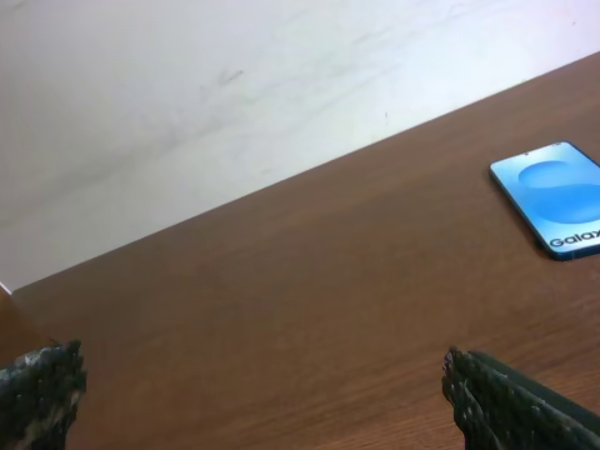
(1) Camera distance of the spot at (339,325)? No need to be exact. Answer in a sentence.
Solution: That's 34 centimeters.
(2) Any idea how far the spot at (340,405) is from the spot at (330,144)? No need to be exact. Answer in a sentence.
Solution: I get 42 centimeters.
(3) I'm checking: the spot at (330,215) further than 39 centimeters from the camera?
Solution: yep
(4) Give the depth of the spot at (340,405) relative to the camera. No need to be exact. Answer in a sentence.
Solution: It's roughly 28 centimeters from the lens.
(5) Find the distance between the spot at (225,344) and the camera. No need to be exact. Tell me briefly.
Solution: Roughly 37 centimeters from the viewpoint.
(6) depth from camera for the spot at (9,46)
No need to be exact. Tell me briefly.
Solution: About 51 centimeters.
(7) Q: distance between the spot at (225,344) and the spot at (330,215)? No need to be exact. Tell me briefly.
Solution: 20 centimeters
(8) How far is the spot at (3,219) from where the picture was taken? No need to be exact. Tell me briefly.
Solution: Maybe 62 centimeters.
